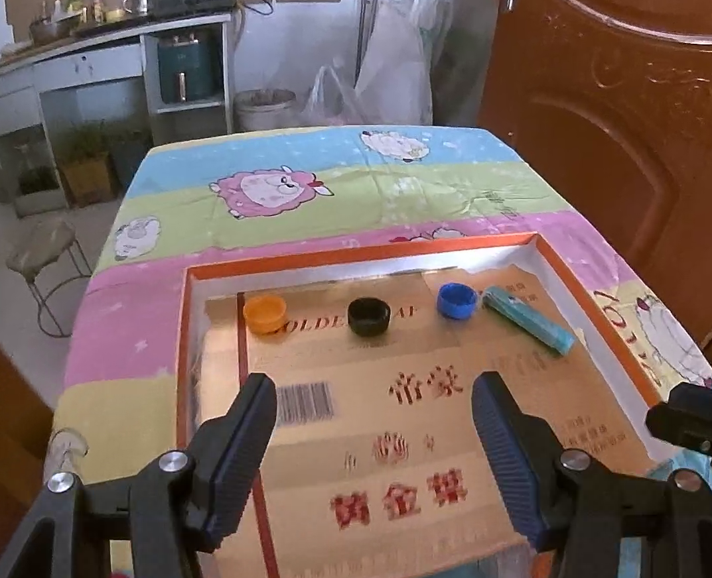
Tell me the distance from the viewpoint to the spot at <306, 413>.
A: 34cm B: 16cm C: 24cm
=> C
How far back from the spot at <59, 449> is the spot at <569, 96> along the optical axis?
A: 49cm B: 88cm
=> A
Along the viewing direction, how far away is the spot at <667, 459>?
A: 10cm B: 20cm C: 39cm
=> B
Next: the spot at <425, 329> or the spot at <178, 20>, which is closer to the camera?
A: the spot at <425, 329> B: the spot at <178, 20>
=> A
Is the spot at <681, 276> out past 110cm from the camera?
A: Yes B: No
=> B
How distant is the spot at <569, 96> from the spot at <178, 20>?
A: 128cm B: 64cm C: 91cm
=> A
